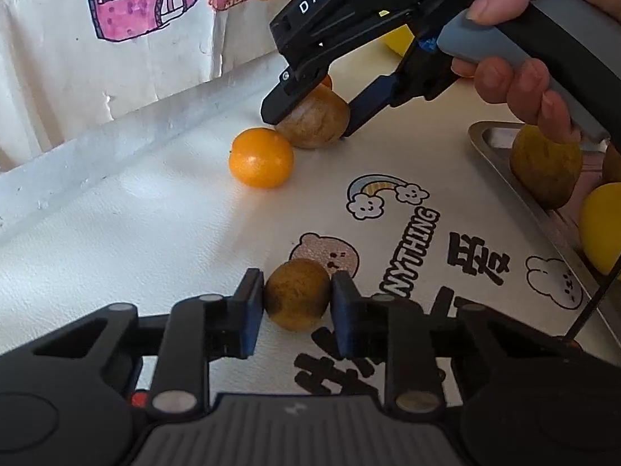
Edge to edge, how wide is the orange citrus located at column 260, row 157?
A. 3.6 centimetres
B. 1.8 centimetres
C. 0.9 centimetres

A.

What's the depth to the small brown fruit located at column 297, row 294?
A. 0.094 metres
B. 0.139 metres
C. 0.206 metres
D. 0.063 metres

B.

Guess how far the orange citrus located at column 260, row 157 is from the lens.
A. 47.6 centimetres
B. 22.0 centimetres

B.

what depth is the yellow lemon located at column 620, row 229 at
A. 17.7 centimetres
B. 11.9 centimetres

A.

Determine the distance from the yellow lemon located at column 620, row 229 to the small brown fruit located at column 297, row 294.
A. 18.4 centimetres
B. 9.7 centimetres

A.

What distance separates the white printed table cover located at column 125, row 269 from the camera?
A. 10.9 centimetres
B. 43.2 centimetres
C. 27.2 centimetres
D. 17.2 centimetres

D.

